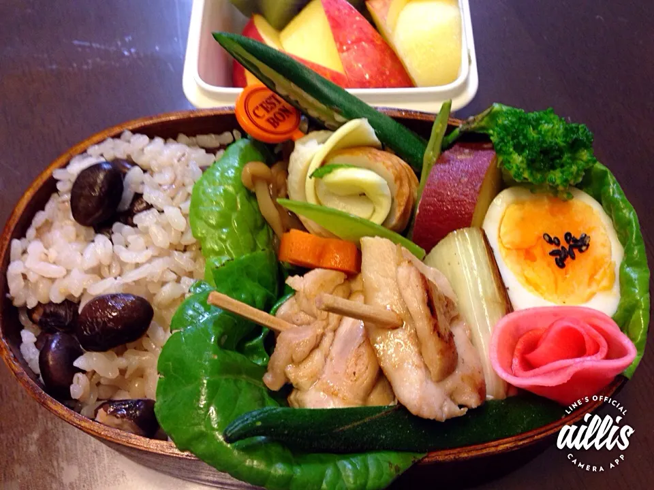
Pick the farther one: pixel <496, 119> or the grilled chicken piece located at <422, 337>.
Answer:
The more distant is pixel <496, 119>.
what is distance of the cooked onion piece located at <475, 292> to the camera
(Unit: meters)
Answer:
I'd say 0.212 meters.
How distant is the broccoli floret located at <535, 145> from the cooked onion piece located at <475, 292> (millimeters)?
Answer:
About 48 millimeters.
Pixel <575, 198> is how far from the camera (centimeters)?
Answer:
The depth is 22.5 centimeters.
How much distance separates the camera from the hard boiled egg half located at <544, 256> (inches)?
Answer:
Roughly 8.6 inches.
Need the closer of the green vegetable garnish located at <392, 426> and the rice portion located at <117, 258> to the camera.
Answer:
The green vegetable garnish is nearer the lens.
